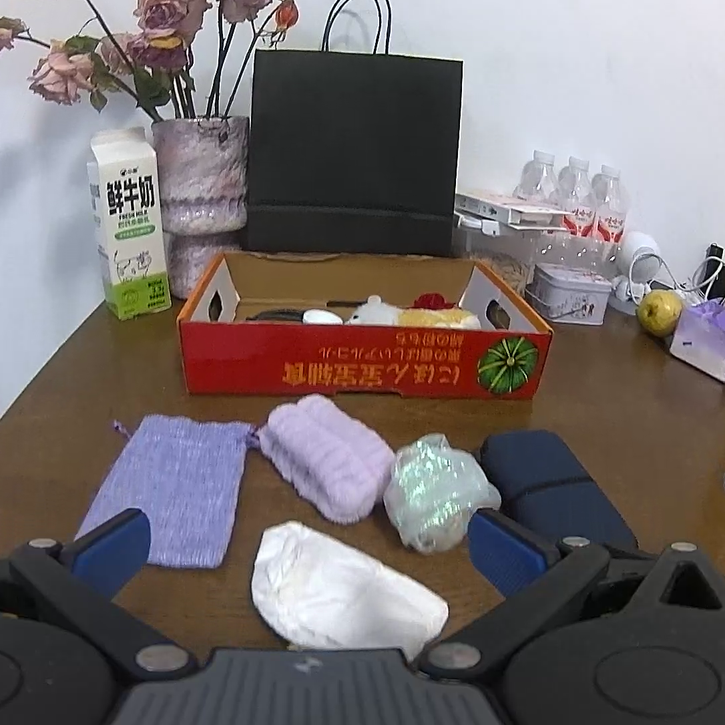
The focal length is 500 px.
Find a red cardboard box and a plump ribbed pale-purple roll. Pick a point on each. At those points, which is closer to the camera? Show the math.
Red cardboard box: pixel (366, 363), depth ≈ 41.3 cm
Plump ribbed pale-purple roll: pixel (326, 456), depth ≈ 29.4 cm
Comparison: 29.4 < 41.3
Answer: plump ribbed pale-purple roll
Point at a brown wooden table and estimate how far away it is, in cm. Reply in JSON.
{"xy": [613, 406], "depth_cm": 43.0}
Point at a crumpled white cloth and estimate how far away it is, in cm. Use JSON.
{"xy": [343, 590], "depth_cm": 23.5}
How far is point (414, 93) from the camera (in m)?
0.494
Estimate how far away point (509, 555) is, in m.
0.108
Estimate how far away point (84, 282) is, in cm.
72.9
